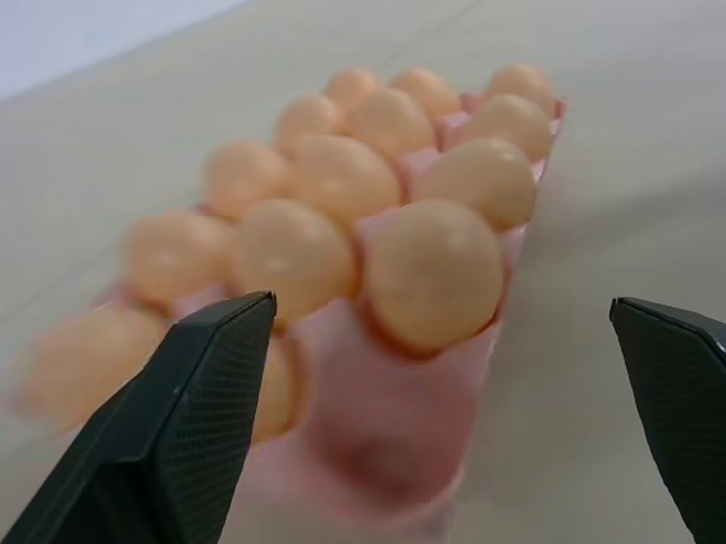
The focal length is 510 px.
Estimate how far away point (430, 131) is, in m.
0.19
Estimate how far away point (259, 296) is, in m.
0.10
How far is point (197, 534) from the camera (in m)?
0.07
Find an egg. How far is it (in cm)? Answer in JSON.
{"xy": [514, 118], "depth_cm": 18.4}
